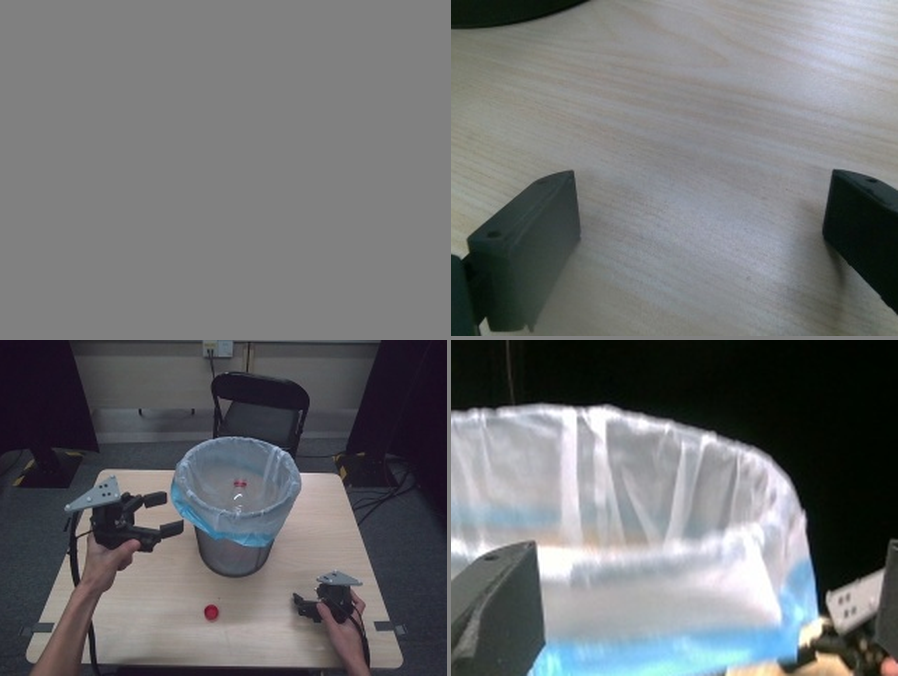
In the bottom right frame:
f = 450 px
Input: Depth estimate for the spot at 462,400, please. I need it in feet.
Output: roughly 4.6 feet
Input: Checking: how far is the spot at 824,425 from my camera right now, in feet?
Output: roughly 4.1 feet
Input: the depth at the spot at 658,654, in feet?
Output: roughly 0.5 feet
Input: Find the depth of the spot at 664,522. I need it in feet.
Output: roughly 1.2 feet
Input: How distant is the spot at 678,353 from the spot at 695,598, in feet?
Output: roughly 4.3 feet
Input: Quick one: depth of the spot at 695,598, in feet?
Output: roughly 0.5 feet
